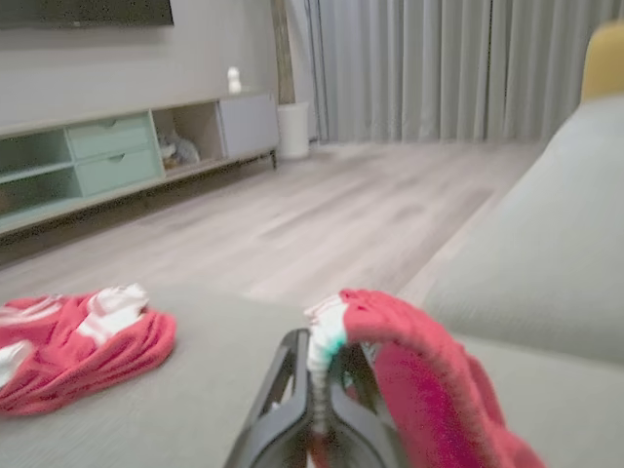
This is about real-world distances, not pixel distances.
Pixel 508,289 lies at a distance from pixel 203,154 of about two hundred sixty-two centimetres.
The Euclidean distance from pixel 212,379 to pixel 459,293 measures thirty-three centimetres.
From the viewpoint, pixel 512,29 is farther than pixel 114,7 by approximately eighty-six centimetres.
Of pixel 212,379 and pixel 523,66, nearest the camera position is pixel 212,379.
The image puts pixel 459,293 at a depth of fifty-seven centimetres.
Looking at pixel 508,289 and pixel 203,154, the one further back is pixel 203,154.
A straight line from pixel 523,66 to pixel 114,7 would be two hundred fifty-six centimetres long.
